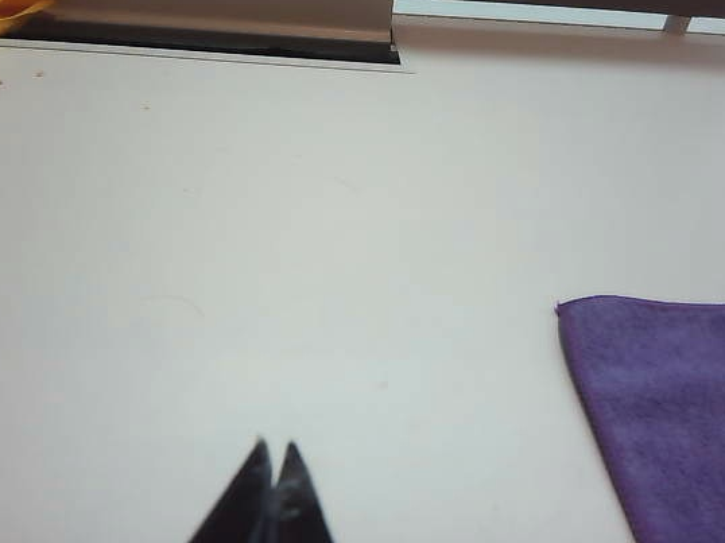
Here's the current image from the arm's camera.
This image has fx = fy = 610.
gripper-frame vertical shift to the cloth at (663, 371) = 112 millimetres down
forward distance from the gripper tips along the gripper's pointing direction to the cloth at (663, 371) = 144 millimetres
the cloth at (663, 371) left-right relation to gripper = right
